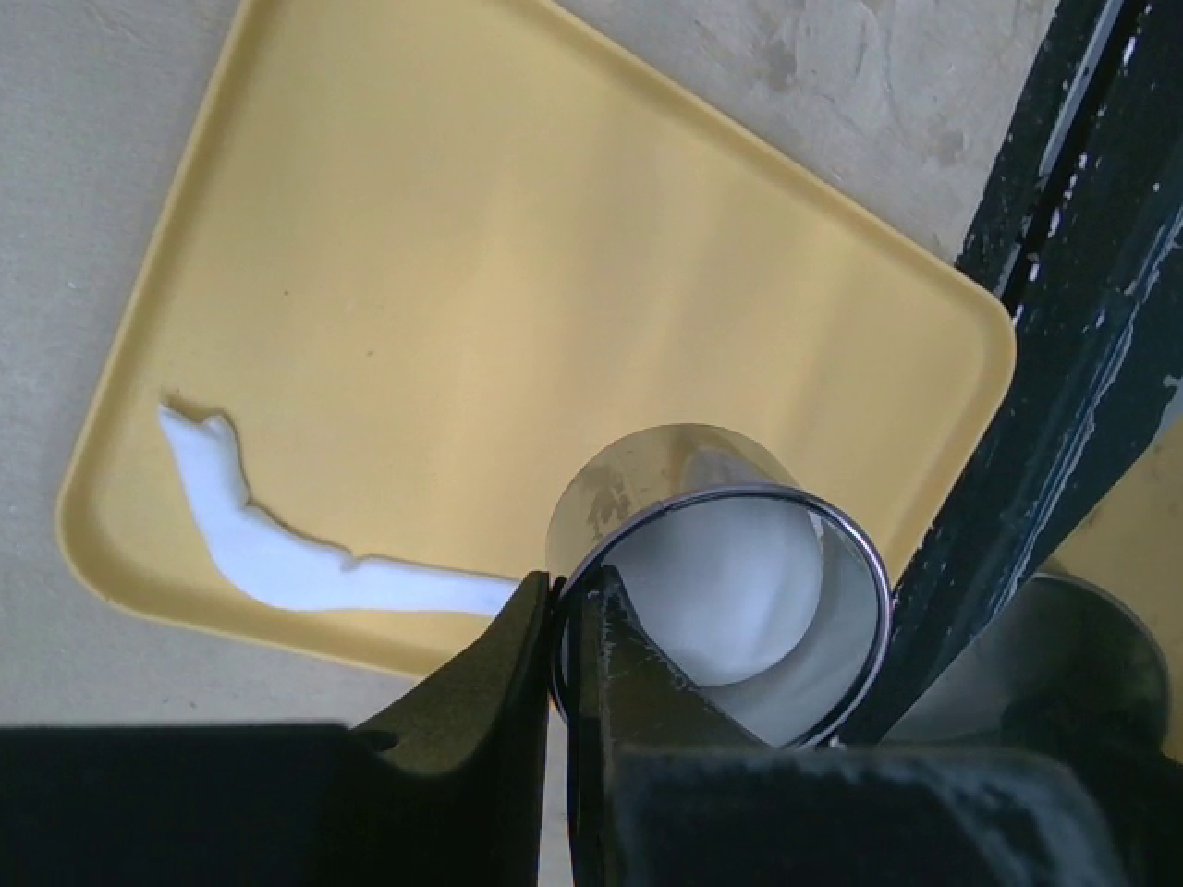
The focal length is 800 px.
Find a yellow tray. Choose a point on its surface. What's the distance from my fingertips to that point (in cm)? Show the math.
Where the fingertips would meet: pixel (575, 580), depth ~ 14.8 cm
Yellow tray: pixel (494, 267), depth ~ 25.8 cm
Forward = object depth - fingertip depth = 25.8 - 14.8 = 11.0 cm
Right of the fingertips ~ -3.2 cm
Down from the fingertips ~ -8.4 cm
Straight-line distance = sqrt(forward**2 + right**2 + down**2) = sqrt(11.0**2 + (-3.2)**2 + (-8.4)**2) = 14.2 cm
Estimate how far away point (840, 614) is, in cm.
14.8
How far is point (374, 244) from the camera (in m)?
0.243
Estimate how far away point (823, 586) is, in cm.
15.2
